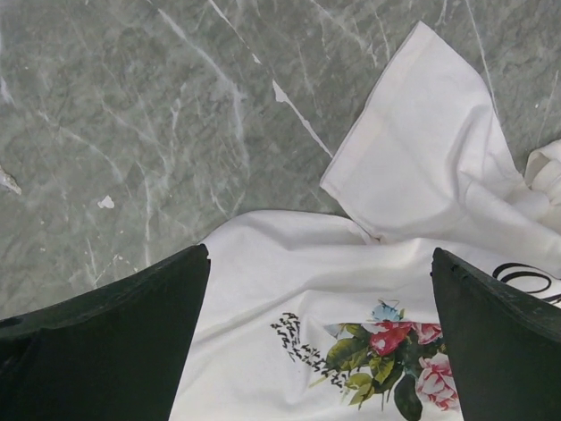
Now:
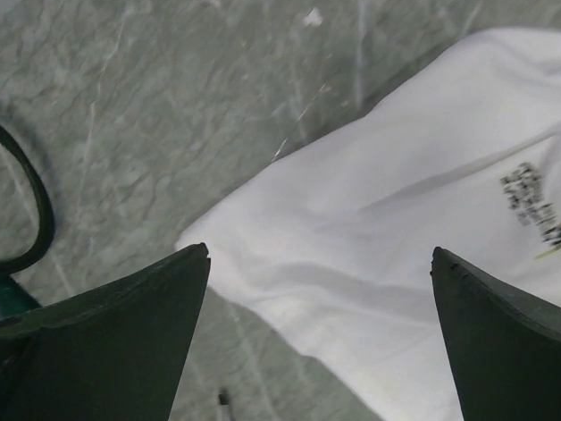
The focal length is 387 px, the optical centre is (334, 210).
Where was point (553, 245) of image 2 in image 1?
[322, 374]
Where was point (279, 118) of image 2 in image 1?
[74, 284]
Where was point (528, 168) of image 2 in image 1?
[291, 315]
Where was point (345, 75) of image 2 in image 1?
[135, 247]
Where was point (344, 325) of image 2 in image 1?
out of view
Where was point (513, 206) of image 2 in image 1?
[285, 345]
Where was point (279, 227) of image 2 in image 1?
hidden
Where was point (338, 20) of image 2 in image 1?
[128, 204]
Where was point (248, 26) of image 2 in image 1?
[47, 208]
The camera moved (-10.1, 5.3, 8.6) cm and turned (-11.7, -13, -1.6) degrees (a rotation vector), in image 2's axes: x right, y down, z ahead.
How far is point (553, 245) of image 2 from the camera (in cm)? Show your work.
Match in image 1: (322, 374)
Lens distortion: small
With the camera's turn undone = (322, 374) rotated by (11.7, 13, 1.6) degrees = (406, 290)
Disparity in x = 406 - 553 = -147 px
Pixels from centre = 406 - 334 = 72 px
Depth = (focal length · move right - pixels from centre · move ahead) / disparity = (387 · (-10.1) - 72 · 8.6) / (-147) = (-3908.7 - 619.2) / (-147) = -4527.9 / (-147) = 30.8 cm
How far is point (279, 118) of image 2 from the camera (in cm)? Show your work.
Match in image 1: (74, 284)
Lens distortion: small
With the camera's turn undone = (74, 284) rotated by (11.7, 13, 1.6) degrees = (188, 195)
Disparity in x = 188 - 279 = -91 px
Pixels from centre = 188 - 334 = -146 px
Depth = (focal length · move right - pixels from centre · move ahead) / disparity = (387 · (-10.1) - (-146) · 8.6) / (-91) = (-3908.7 - (-1255.6)) / (-91) = -2653.1 / (-91) = 29.2 cm
